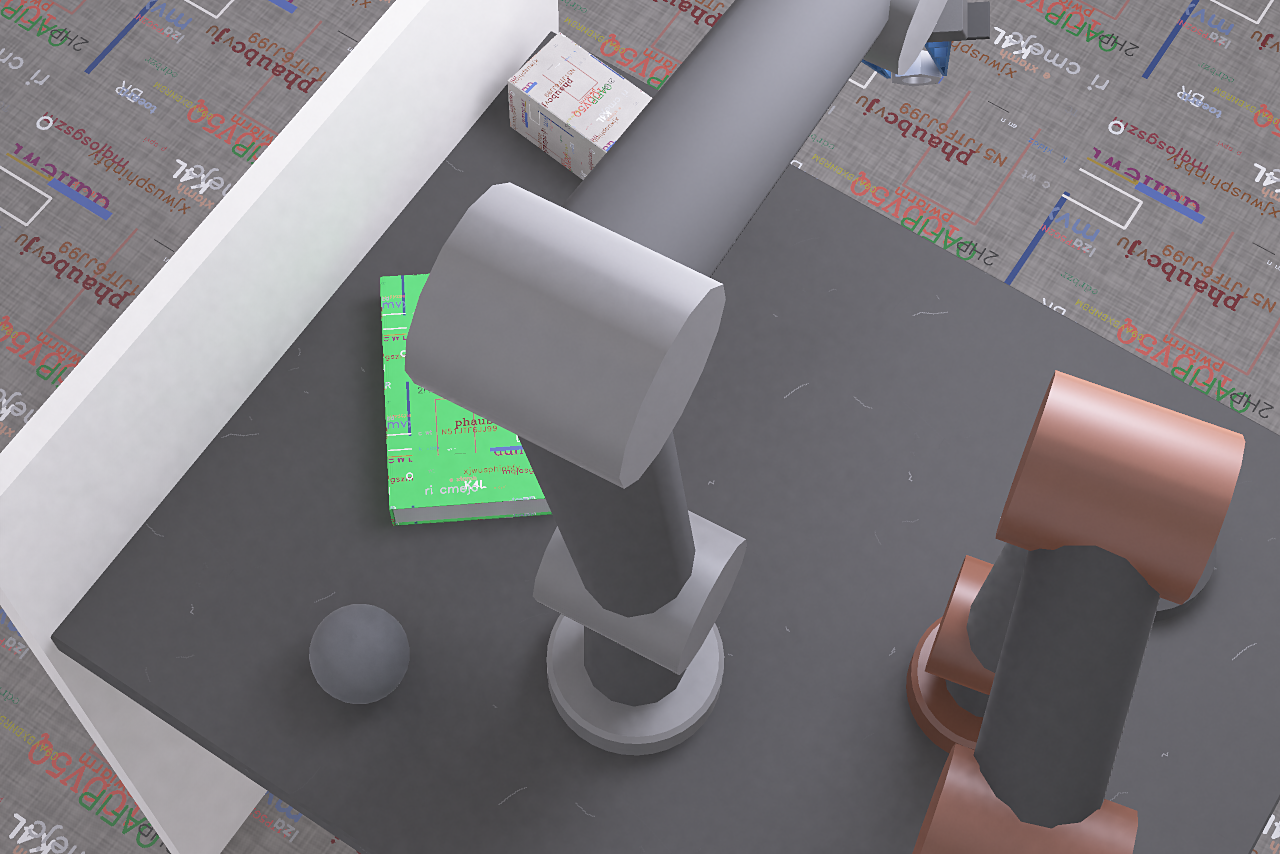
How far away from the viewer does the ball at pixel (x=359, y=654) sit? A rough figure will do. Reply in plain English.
The ball at pixel (x=359, y=654) lies at roughly 1.5 meters from the camera.
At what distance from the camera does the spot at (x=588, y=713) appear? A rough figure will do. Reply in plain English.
The z-distance from the camera to the spot at (x=588, y=713) is 1.5 meters.
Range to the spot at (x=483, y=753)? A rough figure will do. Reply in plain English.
From the look of it, the spot at (x=483, y=753) is 1.5 meters from the camera.
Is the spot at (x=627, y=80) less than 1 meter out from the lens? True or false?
false
